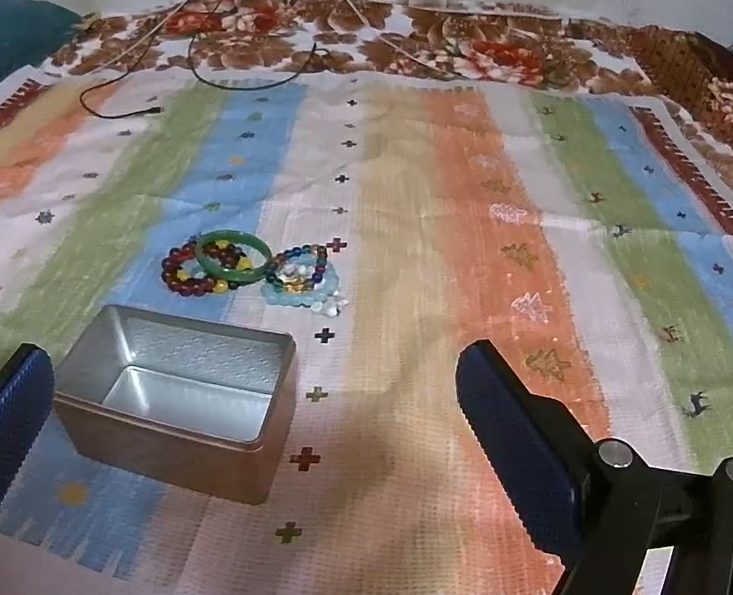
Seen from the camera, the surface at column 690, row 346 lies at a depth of 0.412 meters.
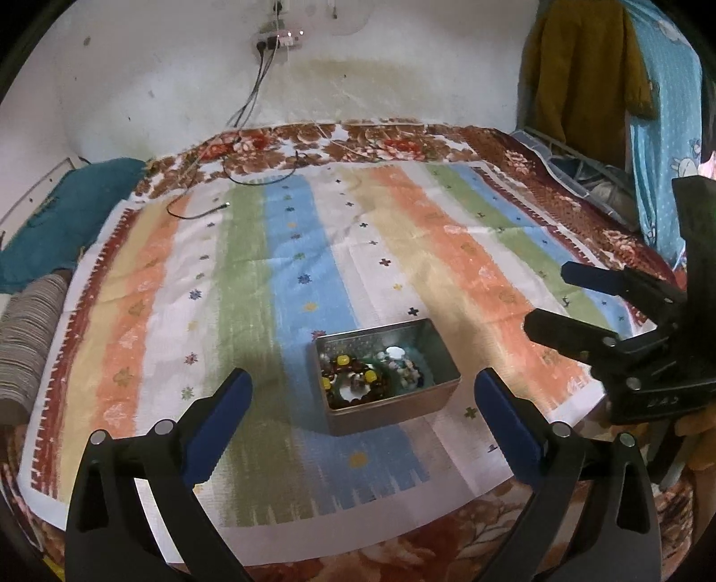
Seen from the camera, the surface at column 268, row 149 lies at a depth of 0.825 meters.
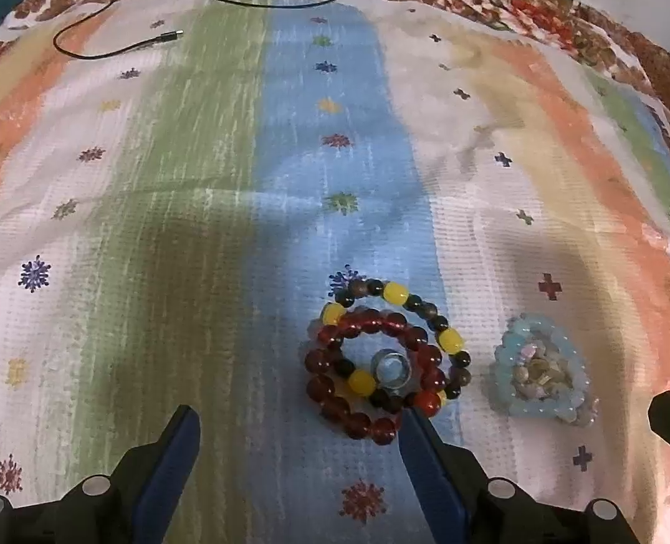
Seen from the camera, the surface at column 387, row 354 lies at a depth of 0.197 meters.
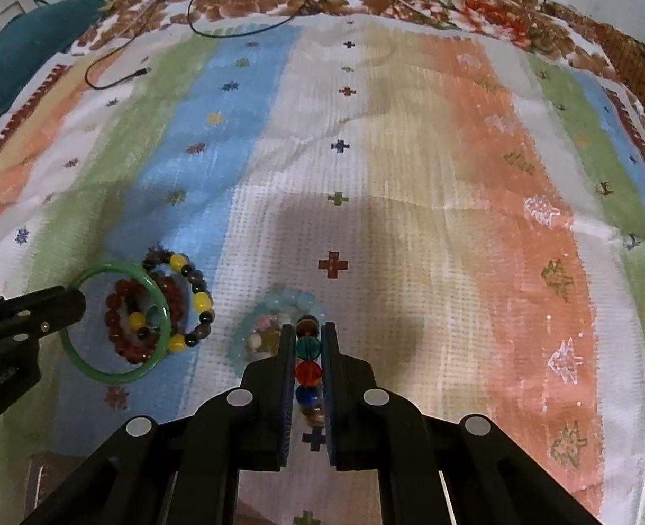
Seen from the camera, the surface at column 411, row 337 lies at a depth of 0.200 meters.
